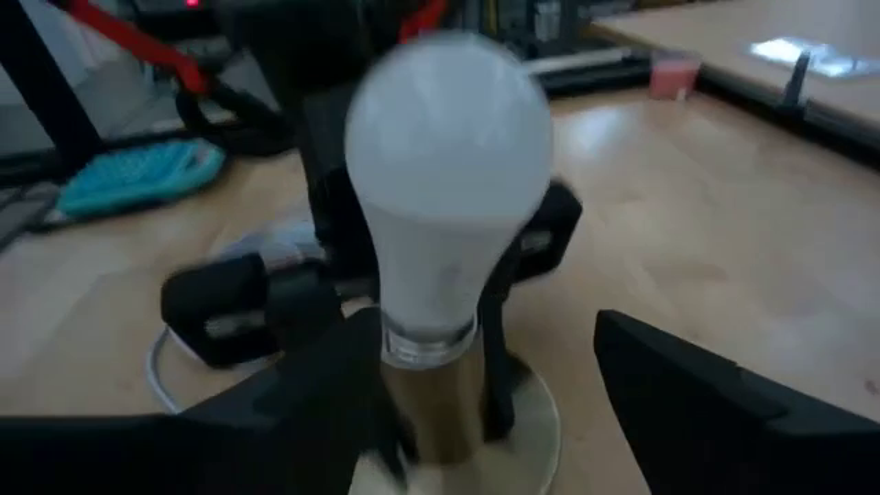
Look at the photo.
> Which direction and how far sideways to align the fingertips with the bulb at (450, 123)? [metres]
0.009 m left
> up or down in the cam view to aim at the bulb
Up
